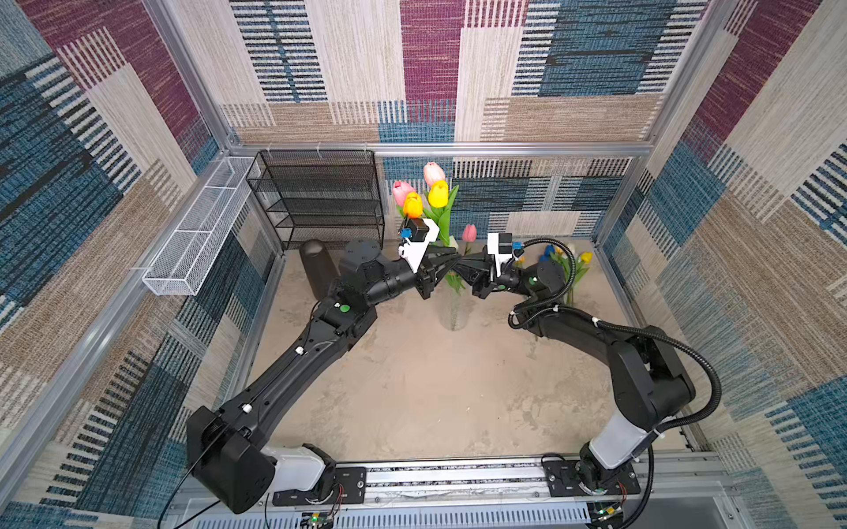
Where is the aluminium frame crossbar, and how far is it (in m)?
(640, 149), 0.992 m
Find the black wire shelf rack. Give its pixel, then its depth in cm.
(331, 198), 113.0 cm
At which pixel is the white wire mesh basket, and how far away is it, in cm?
(179, 265), 71.3 cm
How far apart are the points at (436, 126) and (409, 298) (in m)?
0.521
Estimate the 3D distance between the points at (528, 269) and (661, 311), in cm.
57.9
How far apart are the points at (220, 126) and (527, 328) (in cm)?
93.4
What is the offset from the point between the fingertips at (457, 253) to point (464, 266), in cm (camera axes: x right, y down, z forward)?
1.8, 2.3, 3.5
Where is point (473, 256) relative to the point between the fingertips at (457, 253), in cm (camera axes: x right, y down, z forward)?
3.7, 0.4, 3.8
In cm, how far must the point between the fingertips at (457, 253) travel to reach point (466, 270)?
8.4
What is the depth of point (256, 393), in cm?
43.4
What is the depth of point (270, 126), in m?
0.920
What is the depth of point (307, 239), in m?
0.939
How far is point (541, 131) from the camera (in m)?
0.966
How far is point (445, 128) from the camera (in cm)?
95.0
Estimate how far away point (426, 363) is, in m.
0.944
